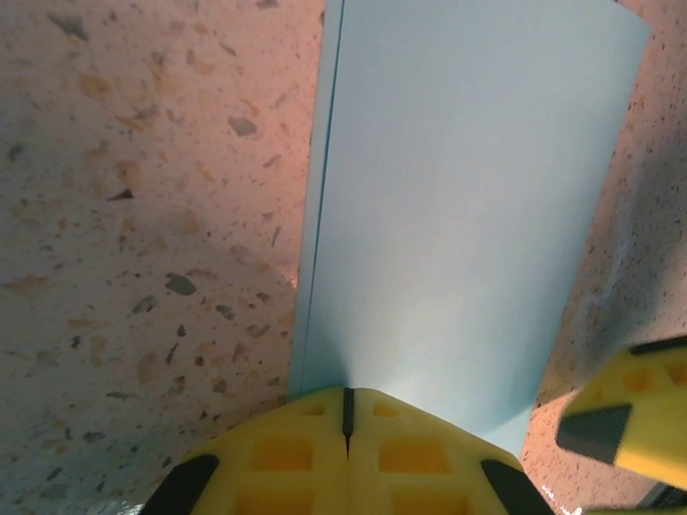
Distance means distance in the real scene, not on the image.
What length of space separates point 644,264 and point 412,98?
14.1 centimetres

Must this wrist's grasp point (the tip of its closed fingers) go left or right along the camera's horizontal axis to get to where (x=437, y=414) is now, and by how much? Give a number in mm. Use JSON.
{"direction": "right", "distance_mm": 25}

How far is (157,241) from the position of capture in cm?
6.2

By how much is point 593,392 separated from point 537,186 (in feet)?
0.26

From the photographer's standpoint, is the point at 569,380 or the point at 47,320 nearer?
the point at 47,320

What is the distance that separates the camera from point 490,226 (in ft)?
0.34

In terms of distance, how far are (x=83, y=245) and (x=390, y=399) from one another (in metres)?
0.06

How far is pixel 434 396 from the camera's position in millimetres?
114

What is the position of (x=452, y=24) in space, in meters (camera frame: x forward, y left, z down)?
(0.079, -0.021, -0.044)

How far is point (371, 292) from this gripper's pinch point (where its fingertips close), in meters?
0.03

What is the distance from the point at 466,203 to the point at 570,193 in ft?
0.14

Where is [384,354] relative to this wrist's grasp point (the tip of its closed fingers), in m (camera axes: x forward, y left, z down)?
(0.004, -0.008, -0.012)

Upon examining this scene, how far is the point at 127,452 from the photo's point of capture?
0.229ft

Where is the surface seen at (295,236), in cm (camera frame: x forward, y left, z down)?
(7.5, 0.8, -0.4)

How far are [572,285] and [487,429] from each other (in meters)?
0.06

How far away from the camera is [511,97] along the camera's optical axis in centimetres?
9.4

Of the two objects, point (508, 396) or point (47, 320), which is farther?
point (508, 396)

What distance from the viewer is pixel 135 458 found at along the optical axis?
7.1 cm

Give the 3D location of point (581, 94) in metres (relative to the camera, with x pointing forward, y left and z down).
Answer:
(0.107, -0.062, -0.042)

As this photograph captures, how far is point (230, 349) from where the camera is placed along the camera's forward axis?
0.244 ft

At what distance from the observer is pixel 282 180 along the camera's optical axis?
70 mm

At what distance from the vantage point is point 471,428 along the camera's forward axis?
0.13 m

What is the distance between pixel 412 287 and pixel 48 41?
76 millimetres

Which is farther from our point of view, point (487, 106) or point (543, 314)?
point (543, 314)

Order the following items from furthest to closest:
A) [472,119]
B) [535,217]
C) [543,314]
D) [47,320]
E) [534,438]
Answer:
[534,438]
[543,314]
[535,217]
[472,119]
[47,320]

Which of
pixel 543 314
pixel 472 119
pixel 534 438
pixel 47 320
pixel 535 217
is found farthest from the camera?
pixel 534 438

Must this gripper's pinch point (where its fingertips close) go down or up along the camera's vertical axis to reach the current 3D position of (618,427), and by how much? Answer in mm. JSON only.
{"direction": "down", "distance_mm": 21}
